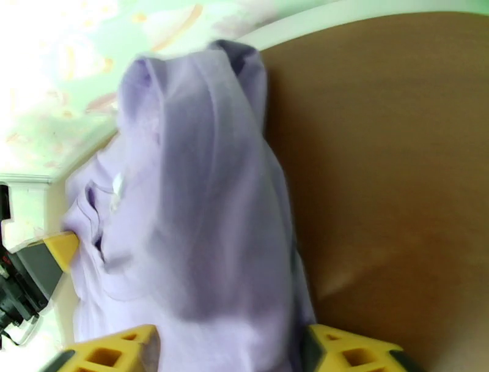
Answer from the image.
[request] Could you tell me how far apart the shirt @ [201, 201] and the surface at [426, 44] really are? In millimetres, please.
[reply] 110 mm
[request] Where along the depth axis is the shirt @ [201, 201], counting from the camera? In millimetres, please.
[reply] 82 mm
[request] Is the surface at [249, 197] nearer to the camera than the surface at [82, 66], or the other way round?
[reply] the surface at [249, 197]
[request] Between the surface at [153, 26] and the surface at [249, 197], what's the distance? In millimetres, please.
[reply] 136 mm
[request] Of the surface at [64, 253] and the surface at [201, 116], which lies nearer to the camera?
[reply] the surface at [201, 116]
